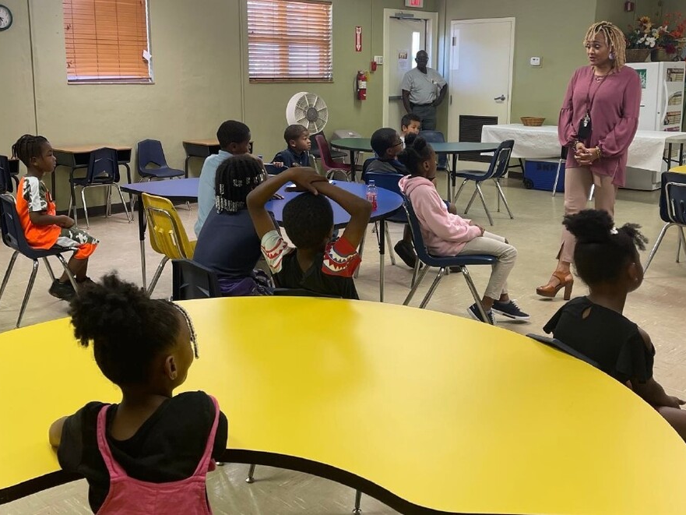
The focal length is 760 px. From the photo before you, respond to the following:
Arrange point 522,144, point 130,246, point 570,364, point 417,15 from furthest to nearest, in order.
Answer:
point 417,15 → point 522,144 → point 130,246 → point 570,364

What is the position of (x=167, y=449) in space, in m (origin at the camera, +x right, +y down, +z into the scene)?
(-0.31, 0.33, 1.34)

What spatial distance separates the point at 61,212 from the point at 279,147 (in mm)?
2803

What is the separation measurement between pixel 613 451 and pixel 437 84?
31.4 ft

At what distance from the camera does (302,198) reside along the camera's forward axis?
2.50m

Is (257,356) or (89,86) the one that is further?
(89,86)

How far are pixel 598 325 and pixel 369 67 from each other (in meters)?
8.52

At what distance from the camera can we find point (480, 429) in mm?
1471

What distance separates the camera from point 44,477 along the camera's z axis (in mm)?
1336

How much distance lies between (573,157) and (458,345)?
3072 millimetres

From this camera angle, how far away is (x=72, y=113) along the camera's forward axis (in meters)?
7.31

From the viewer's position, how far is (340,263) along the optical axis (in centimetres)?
239

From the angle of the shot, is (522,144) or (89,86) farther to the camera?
(522,144)

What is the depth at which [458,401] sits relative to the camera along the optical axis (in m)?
1.59

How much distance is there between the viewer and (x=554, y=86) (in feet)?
32.2

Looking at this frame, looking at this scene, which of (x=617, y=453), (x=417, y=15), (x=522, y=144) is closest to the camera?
(x=617, y=453)

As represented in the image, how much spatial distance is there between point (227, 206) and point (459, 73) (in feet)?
27.0

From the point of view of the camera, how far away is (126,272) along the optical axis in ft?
17.6

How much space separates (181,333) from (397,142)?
4.50 meters

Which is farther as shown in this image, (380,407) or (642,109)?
(642,109)

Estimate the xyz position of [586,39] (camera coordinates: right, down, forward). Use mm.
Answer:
(1436, -1285, 4491)

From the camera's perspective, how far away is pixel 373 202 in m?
4.08

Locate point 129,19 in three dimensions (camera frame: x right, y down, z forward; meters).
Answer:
(-2.12, -2.36, 7.61)
